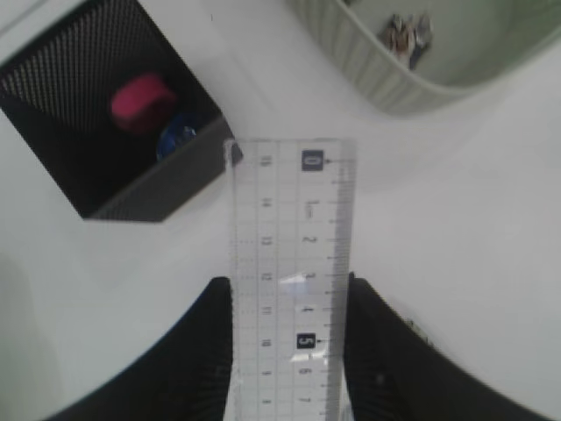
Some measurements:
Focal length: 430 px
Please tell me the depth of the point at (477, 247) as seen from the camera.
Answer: 11.2 in
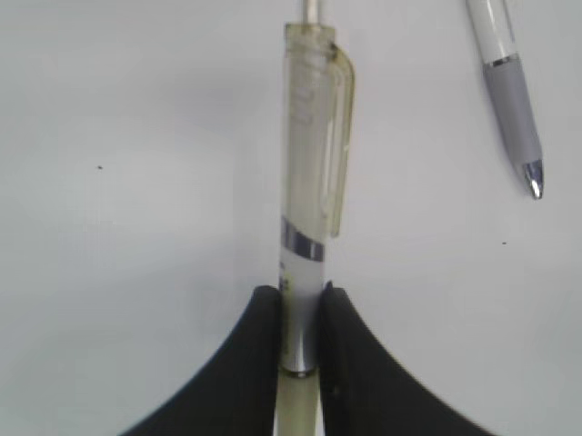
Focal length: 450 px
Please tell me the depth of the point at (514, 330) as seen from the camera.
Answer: 7.5 in
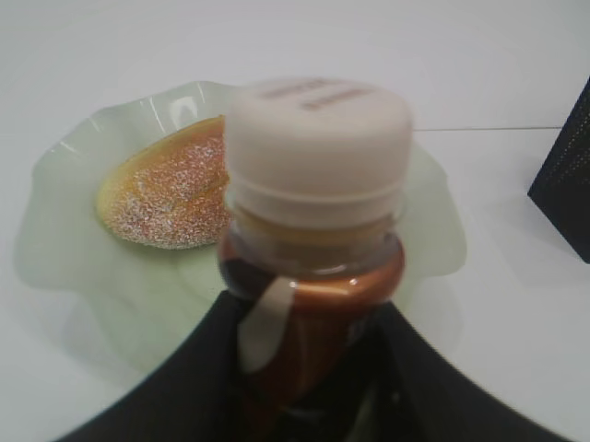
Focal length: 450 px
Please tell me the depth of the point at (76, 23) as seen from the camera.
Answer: 20.0 in
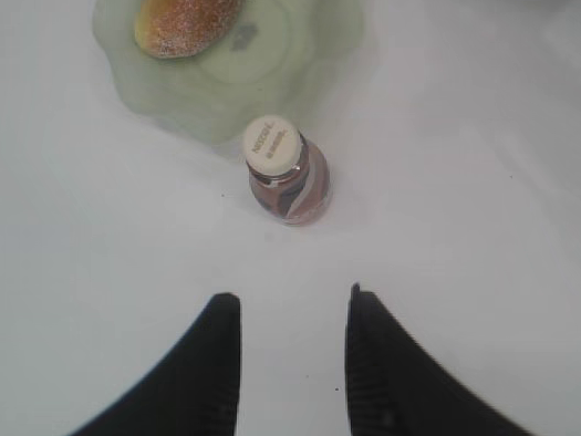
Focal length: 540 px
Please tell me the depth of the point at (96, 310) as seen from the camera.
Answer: 18.1 in
